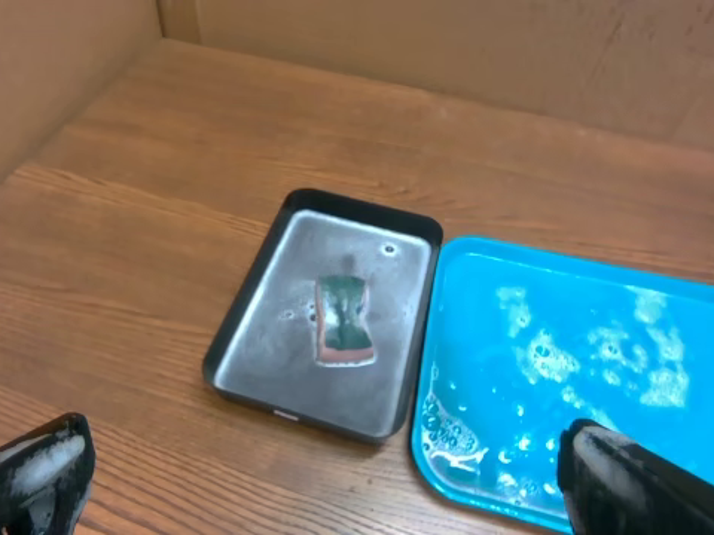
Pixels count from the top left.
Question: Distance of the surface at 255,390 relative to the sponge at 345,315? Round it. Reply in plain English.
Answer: Measured point to point, the sponge at 345,315 and the surface at 255,390 are 12 cm apart.

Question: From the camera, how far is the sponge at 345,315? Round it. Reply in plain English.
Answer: The sponge at 345,315 is at a depth of 50 cm.

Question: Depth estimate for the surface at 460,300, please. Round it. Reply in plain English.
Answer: The camera's distance to the surface at 460,300 comes out to 54 cm.

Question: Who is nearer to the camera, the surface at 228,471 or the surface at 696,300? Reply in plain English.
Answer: Looking at the surface at 228,471 and the surface at 696,300, the camera sits closer to the surface at 228,471.

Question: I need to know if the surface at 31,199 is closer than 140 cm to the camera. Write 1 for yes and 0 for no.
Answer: 1

